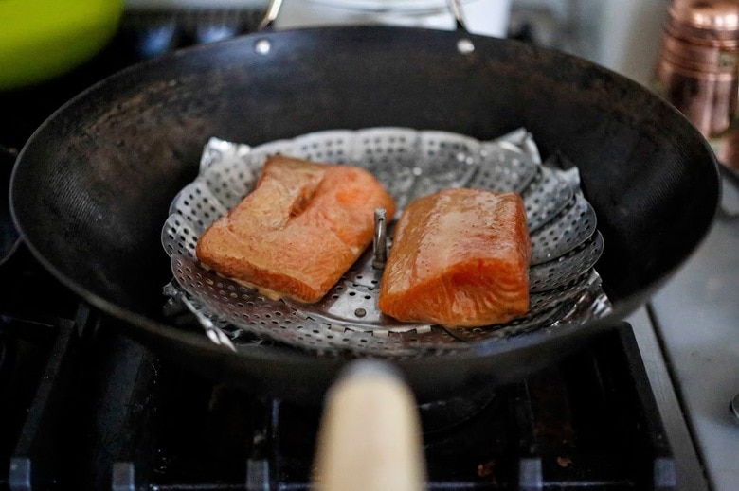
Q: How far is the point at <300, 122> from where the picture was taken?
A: The camera is 26.0 inches from the point at <300, 122>.
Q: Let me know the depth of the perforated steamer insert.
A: I'd estimate 23.5 inches.
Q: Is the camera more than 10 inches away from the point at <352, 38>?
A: Yes.
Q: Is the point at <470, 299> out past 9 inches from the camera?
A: Yes.
